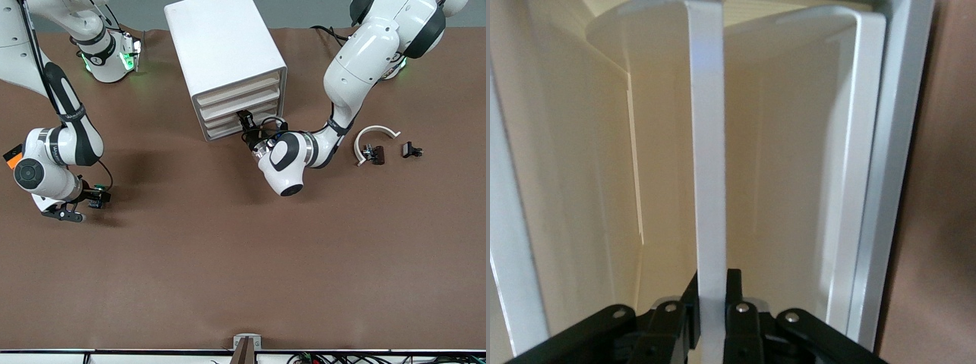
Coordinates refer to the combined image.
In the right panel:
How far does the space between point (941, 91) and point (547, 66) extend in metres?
0.16

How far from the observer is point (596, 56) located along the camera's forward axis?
19.8 cm

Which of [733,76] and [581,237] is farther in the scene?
[733,76]

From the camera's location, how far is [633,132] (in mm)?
353

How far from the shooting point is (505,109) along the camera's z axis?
0.10 m

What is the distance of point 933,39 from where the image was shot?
117mm

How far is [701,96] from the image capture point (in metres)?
0.11

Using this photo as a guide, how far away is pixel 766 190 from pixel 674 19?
159 mm

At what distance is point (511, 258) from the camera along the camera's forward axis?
0.10 metres

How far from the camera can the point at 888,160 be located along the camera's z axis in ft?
0.41

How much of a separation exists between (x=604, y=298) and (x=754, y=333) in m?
0.13

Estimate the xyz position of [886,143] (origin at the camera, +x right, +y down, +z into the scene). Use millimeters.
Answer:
(63, -18, 123)

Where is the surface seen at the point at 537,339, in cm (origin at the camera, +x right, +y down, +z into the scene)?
(-7.7, 6.0, 11.4)

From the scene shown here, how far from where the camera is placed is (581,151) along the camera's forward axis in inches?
6.45

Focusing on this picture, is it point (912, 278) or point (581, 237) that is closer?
point (912, 278)

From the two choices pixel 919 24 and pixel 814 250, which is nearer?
pixel 919 24

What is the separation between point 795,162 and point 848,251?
7.6cm
